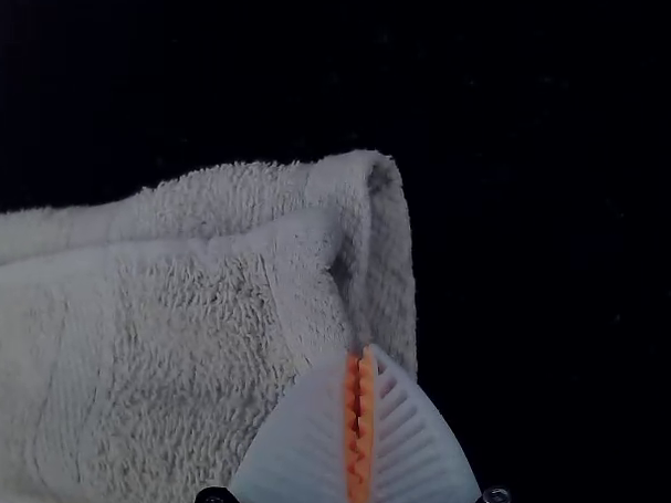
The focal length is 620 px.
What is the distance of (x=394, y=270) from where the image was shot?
131 mm

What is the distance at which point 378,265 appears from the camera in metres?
0.130

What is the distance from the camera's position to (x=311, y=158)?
155 millimetres

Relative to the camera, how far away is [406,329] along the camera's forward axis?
13.0 centimetres

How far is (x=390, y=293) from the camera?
130 mm

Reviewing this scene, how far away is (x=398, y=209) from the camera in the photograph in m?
0.135

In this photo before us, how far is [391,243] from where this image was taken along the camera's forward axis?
0.132 meters

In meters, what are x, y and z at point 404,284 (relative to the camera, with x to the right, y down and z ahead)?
(0.015, 0.007, 0.131)

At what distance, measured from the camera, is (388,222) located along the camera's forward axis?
0.435ft

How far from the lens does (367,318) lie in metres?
0.127
